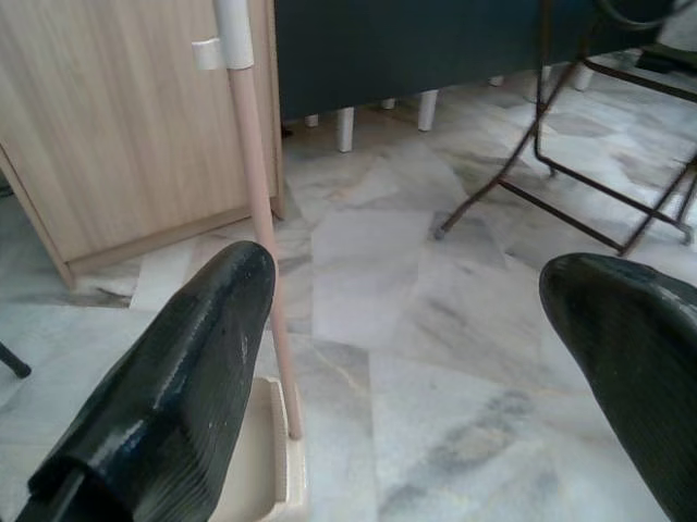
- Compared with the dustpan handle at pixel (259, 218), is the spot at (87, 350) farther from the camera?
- Yes
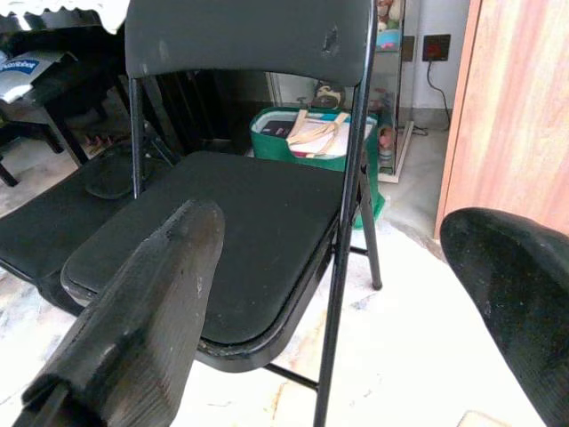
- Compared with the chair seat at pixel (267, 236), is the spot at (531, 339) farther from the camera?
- No
